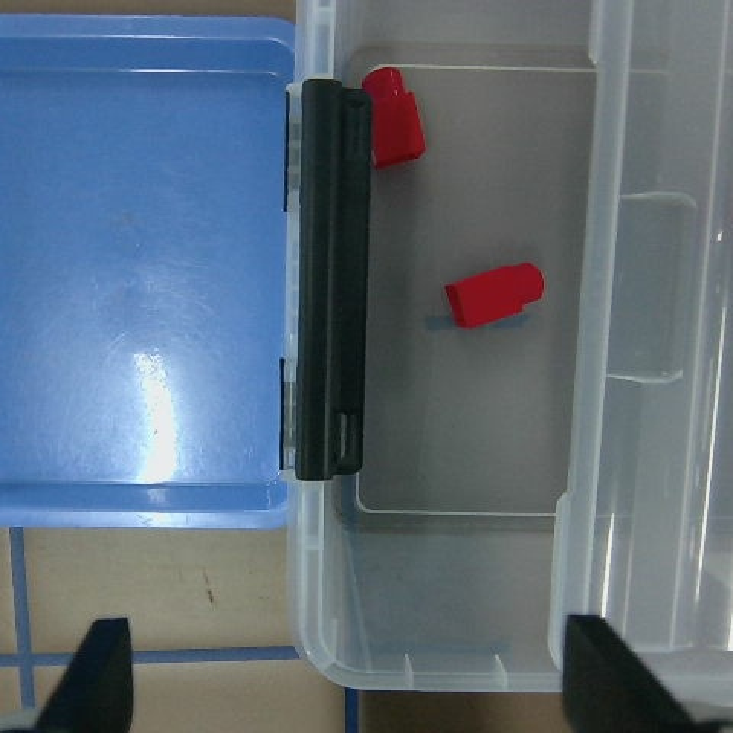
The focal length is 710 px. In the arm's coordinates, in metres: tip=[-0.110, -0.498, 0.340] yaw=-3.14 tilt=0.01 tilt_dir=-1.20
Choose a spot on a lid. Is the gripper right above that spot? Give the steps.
Lid: pixel (101, 222)
Where the gripper would land: (325, 460)
Offset right in the picture: about -0.147 m
Offset up in the picture: about 0.127 m
Picture right, in the arm's axes = (cos(yaw), sin(yaw)) = (cos(-3.14), sin(-3.14)) = (-1.000, -0.002)
Picture up, in the arm's axes = (-sin(yaw), cos(yaw)) = (0.002, -1.000)
Move = offset right * picture right + offset up * picture up = -0.147 * (-1.000, -0.002) + 0.127 * (0.002, -1.000) = (0.147, -0.127) m
Goal = tip + move = (-0.110, -0.498) + (0.147, -0.127) = (0.037, -0.625) m
Length of the move = sqrt(0.147^2 + (-0.127)^2) = 0.194 m
Lined up (within 0.02 m)? 0.194 >= 0.02, so no
